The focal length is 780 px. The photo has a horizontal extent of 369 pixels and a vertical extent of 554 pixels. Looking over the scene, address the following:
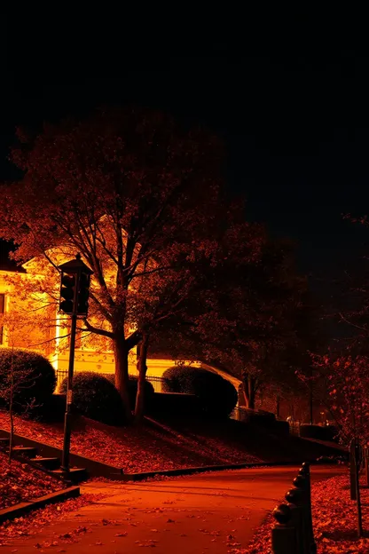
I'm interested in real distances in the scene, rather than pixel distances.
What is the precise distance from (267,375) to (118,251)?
74.9 feet

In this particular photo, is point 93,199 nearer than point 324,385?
No

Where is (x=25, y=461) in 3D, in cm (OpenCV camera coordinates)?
(-323, 374, 1588)

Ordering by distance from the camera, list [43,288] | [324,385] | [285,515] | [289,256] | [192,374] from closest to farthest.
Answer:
[285,515] → [324,385] → [43,288] → [192,374] → [289,256]

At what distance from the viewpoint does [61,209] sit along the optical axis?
25484 mm

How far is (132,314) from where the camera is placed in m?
25.8

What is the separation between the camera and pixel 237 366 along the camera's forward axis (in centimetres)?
4212

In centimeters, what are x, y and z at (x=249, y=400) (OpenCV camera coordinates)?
(405, 768, 4853)

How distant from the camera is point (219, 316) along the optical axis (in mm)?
26969

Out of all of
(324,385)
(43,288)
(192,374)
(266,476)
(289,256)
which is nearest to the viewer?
(324,385)

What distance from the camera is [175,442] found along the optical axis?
26.7m

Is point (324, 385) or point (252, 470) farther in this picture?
point (252, 470)

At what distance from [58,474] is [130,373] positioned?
1892 centimetres

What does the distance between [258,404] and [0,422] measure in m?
42.2

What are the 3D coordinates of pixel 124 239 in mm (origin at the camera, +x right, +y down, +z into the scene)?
(-2098, -1321, 27406)

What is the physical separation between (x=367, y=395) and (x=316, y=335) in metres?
37.7

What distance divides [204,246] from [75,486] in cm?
1129

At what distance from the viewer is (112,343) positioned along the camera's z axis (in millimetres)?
28031

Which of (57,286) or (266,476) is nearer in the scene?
(266,476)

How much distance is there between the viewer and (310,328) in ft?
164

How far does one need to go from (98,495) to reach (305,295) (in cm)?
3751

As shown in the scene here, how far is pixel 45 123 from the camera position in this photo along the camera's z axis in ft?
85.4

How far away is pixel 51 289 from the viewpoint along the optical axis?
26.2 metres
